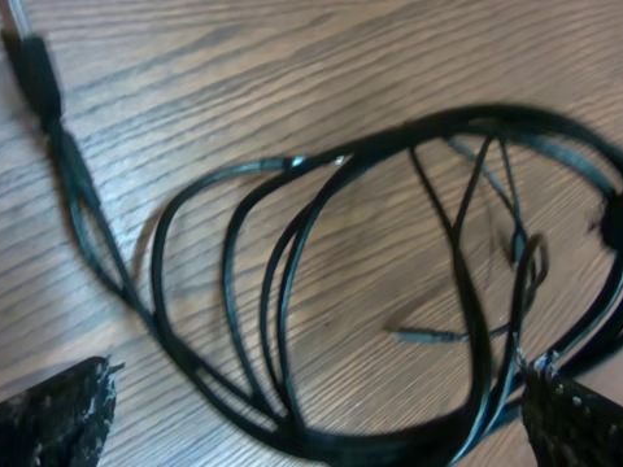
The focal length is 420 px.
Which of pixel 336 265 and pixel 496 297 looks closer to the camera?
pixel 336 265

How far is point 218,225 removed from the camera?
0.222m

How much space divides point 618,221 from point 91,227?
201 millimetres

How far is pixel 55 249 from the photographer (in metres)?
0.183

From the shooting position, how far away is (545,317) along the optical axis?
0.382 meters

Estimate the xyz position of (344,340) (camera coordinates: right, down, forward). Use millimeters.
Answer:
(21, 66, 261)

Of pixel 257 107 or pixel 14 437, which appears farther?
pixel 257 107

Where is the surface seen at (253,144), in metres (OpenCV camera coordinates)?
(-0.032, -0.049, 0.235)

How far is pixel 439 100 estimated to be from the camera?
12.53 inches

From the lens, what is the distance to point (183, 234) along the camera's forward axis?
0.697 feet

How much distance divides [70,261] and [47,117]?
6.3cm

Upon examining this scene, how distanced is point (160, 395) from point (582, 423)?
0.183m

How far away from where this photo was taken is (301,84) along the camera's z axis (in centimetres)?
25.3

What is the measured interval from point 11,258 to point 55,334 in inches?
1.42

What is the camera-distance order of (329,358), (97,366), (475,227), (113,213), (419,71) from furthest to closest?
1. (475,227)
2. (419,71)
3. (329,358)
4. (113,213)
5. (97,366)

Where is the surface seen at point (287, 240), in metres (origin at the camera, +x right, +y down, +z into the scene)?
(-0.014, 0.004, 0.243)

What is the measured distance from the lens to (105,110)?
0.196 meters

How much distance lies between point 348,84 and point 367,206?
0.080m

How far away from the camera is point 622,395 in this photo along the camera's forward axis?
0.457m

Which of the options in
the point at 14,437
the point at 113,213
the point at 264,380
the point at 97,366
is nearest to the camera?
the point at 14,437

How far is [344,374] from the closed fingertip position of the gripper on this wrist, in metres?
0.174

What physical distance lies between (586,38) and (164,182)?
1.595 feet

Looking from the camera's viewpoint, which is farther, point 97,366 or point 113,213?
point 113,213

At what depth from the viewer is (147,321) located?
7.93 inches

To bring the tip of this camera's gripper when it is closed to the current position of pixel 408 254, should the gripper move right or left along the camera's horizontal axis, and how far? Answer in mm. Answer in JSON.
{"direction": "right", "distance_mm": 66}

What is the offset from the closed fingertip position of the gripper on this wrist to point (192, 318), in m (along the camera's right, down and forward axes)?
(-0.061, 0.009, 0.118)

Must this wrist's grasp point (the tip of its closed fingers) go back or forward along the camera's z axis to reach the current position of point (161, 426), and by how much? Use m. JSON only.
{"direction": "forward", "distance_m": 0.107}
